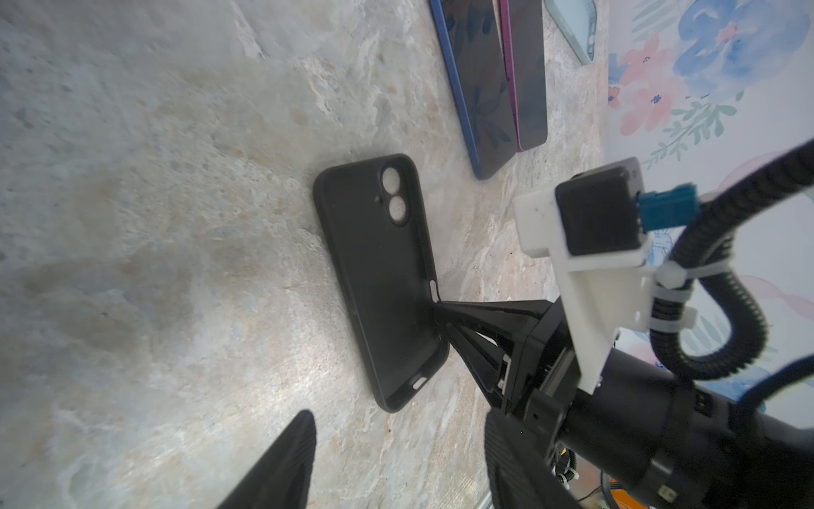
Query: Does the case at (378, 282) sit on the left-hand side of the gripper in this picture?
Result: yes
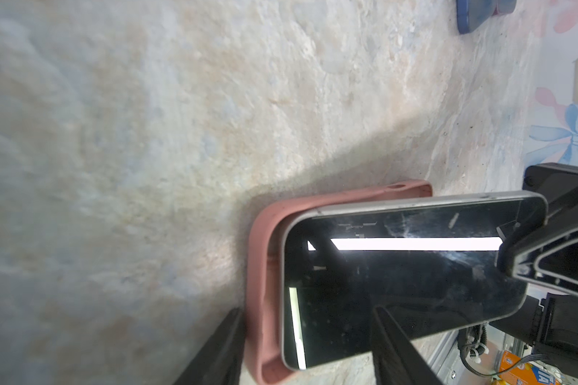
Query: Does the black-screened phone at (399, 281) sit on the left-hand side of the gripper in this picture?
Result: no
